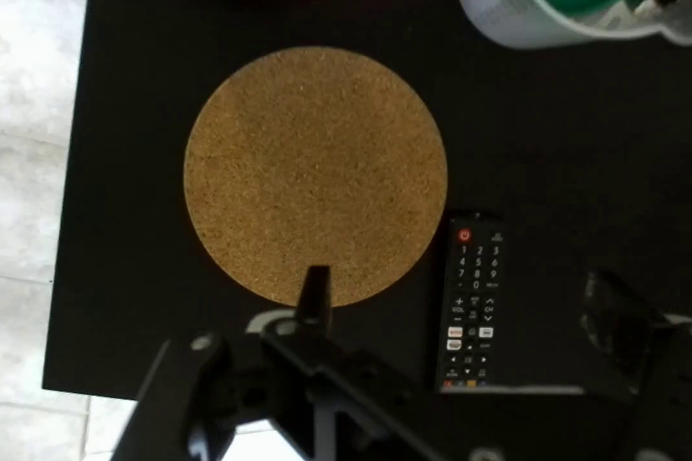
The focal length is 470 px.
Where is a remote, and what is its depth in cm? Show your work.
Location: (474, 308)
Edge pixels: (442, 300), (495, 306)
Size in pixels = √((495 − 442)² + (306 − 300)²) = 53 px
Real size ≈ 4.0 cm
Distance = focal length × real size / size in pixels = 470 × 4.0 / 53 = 35.5 cm
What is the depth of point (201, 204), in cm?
32.2
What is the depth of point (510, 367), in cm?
37.9
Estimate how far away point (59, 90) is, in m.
0.97
